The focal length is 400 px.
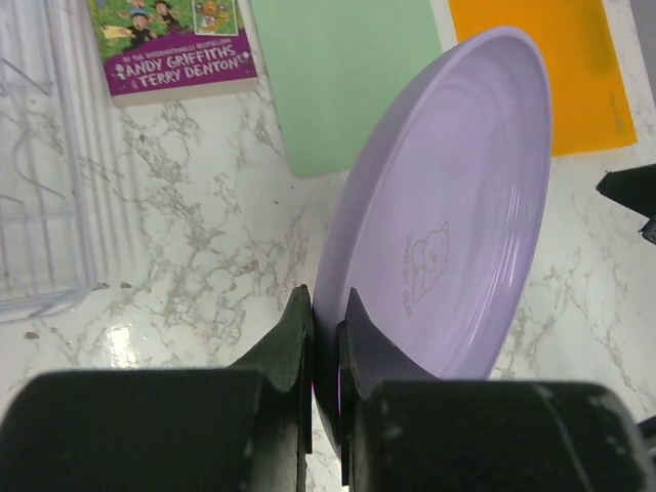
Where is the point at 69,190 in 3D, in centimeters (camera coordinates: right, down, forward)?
(-23.0, -5.0, 34.5)

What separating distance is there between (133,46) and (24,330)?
25.8cm

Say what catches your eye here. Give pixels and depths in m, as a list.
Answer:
- plate (451, 226): 0.201 m

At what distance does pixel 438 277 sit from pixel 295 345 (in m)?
0.129

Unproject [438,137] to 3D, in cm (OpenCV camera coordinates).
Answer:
(4.2, -4.5, 16.3)

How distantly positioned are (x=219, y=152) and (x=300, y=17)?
17.5cm

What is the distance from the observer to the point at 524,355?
0.473 meters

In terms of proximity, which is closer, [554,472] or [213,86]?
[554,472]

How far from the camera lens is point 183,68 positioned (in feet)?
1.181

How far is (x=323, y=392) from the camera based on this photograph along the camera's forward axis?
0.112 m

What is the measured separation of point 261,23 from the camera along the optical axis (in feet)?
1.352

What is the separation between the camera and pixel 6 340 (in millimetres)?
321

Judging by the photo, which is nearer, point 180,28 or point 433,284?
point 433,284

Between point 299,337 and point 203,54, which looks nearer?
point 299,337

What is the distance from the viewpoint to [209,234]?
37.7 cm

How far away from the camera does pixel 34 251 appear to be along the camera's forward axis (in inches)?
13.10

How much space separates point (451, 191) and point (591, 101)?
492 mm

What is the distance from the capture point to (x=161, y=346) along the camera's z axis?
1.165 ft
